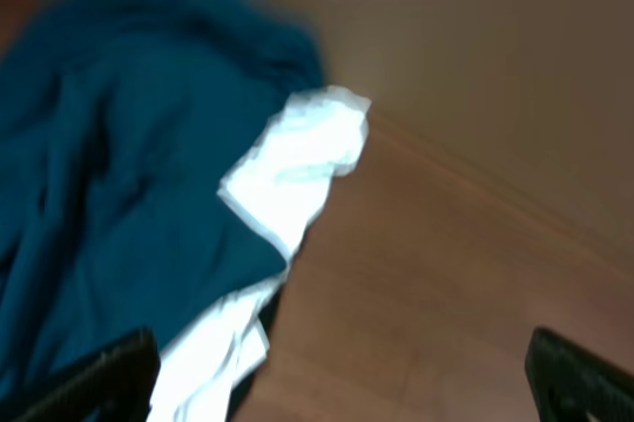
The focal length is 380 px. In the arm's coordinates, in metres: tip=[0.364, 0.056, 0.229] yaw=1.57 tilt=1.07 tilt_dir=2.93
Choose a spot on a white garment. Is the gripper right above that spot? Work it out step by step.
White garment: at (307, 148)
Spot straight below the gripper: (232, 419)
Offset right in the image ≈ 0.039 m
Offset up in the image ≈ 0.276 m
Image right, in the arm's axes = (cos(yaw), sin(yaw)) = (cos(1.57), sin(1.57)) = (0.001, 1.000)
Image up, in the arm's axes = (-sin(yaw), cos(yaw)) = (-1.000, 0.001)
Move = offset right × image right + offset up × image up = 0.039 × (0.001, 1.000) + 0.276 × (-1.000, 0.001) = (-0.276, 0.039) m
Goal = tip + move = (0.364, 0.056) + (-0.276, 0.039) = (0.088, 0.095) m
Length of the move = √((-0.276)² + 0.039²) = 0.279 m
Lined up (within 0.02 m)? 0.279 ≥ 0.02, so no
